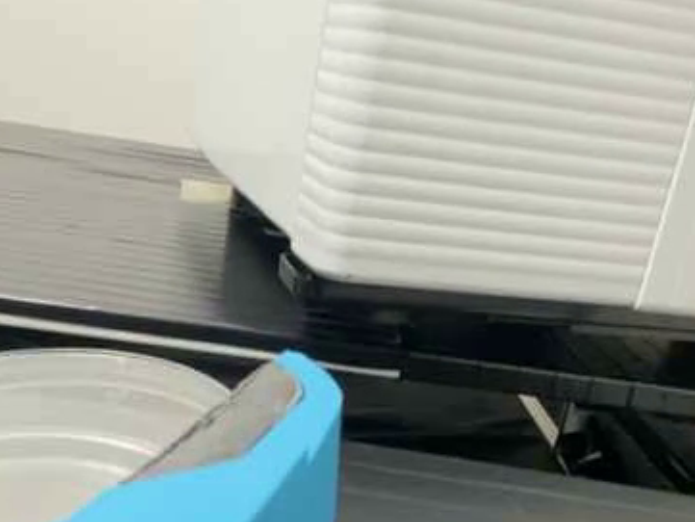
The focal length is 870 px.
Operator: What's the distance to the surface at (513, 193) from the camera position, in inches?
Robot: Approx. 12.3 inches
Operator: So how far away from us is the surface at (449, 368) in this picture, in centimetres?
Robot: Approx. 38.3 centimetres
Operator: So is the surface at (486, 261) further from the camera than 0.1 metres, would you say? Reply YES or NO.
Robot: YES
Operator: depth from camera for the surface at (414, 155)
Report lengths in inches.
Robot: Approx. 11.8 inches
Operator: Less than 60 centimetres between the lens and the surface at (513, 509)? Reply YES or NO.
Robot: YES
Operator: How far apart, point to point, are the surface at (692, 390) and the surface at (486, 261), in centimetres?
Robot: Approx. 13.8 centimetres
